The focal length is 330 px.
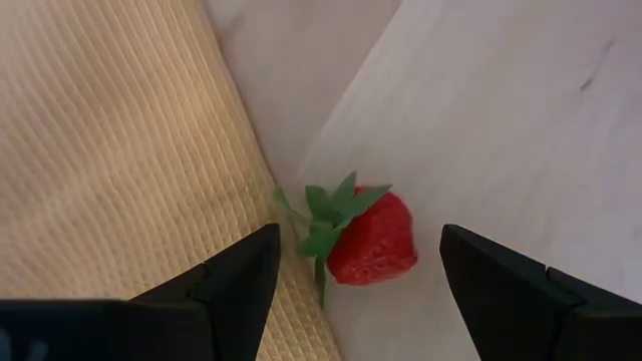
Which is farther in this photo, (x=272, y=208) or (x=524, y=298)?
(x=272, y=208)

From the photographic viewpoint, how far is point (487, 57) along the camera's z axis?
124mm

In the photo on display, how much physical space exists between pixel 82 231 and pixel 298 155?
7.8 cm

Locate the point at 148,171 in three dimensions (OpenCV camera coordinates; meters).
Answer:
(-0.061, -0.004, 0.111)

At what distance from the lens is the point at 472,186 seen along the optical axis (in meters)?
0.123

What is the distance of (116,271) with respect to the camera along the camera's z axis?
0.110 m

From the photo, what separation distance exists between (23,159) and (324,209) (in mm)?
100

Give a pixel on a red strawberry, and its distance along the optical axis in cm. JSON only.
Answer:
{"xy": [373, 241], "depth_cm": 10.9}

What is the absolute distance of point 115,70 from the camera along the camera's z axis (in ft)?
0.359

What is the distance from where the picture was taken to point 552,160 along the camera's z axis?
0.406 feet

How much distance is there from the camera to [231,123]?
115 mm

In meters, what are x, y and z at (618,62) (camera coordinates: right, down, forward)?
(0.114, -0.047, 0.124)

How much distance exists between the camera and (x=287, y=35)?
0.123 metres

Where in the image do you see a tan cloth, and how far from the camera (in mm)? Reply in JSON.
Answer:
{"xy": [110, 151], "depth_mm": 109}

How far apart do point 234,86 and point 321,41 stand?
37mm

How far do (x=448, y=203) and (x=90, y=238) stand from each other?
12.8 centimetres

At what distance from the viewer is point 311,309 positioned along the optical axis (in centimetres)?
11.6

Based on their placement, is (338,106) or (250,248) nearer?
(250,248)

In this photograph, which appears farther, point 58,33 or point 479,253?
point 58,33
